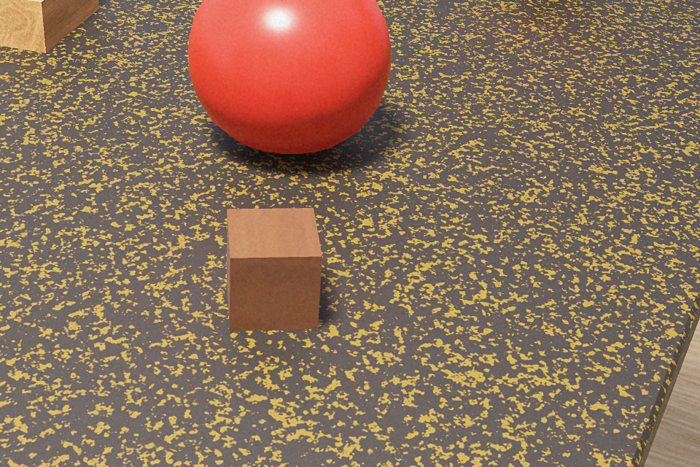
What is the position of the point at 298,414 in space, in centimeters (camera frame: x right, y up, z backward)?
(-1.6, -5.5, -34.0)

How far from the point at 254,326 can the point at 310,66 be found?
110mm

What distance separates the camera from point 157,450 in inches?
12.72

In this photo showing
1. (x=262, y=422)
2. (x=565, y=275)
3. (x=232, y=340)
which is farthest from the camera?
(x=565, y=275)

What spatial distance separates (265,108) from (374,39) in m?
0.05

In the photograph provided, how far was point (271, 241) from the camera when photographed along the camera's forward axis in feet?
1.20

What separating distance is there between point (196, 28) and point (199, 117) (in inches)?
2.37

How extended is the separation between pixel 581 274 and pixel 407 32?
0.736 ft

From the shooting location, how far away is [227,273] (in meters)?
0.39

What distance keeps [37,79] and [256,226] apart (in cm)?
19.8

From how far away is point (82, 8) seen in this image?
1.882 ft

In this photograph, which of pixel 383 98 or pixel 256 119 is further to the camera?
pixel 383 98

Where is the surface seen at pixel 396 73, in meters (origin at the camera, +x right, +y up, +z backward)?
(0.023, 0.078, -0.549)

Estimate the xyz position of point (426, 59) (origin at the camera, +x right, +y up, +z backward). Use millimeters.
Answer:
(38, 88, -565)

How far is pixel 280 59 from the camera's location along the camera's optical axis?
42.4cm

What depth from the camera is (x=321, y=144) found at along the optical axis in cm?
45.2

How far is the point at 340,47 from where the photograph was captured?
429 millimetres

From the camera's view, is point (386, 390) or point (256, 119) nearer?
point (386, 390)

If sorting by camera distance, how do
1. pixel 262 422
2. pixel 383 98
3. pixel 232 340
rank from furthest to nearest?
pixel 383 98
pixel 232 340
pixel 262 422

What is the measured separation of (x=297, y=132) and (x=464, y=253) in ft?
0.27

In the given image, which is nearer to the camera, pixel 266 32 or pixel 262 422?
pixel 262 422

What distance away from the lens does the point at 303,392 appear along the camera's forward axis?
0.35 m

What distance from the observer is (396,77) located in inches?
21.45
